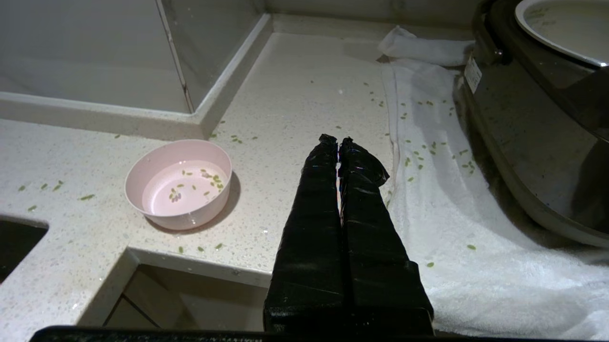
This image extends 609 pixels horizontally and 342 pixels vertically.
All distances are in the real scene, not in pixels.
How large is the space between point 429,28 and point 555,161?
490 mm

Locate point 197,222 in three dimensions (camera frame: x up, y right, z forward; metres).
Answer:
(-0.056, -0.118, 0.348)

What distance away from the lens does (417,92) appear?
21.70 inches

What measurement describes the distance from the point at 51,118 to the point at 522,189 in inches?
25.02

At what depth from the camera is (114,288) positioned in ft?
1.09

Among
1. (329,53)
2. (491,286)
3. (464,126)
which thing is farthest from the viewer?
(329,53)

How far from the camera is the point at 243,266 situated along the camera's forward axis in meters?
0.33

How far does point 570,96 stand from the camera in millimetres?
269

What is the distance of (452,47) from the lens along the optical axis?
62.0 cm

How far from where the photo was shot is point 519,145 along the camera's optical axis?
33.2cm

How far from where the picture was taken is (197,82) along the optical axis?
433mm

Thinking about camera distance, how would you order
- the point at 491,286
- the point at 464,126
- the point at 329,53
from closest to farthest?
1. the point at 491,286
2. the point at 464,126
3. the point at 329,53

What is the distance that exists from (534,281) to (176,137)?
18.37 inches

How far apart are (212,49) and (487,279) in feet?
1.52

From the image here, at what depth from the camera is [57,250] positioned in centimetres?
34.1

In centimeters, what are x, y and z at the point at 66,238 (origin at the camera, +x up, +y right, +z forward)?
(-7.5, -26.7, 34.9)

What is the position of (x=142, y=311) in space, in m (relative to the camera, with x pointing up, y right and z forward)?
(-0.176, -0.204, 0.391)

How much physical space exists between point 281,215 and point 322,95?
269 mm

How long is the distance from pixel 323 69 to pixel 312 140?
0.718 ft

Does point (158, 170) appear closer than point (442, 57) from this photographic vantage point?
Yes

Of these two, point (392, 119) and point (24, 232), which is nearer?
point (24, 232)

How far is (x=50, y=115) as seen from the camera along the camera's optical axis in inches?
18.25
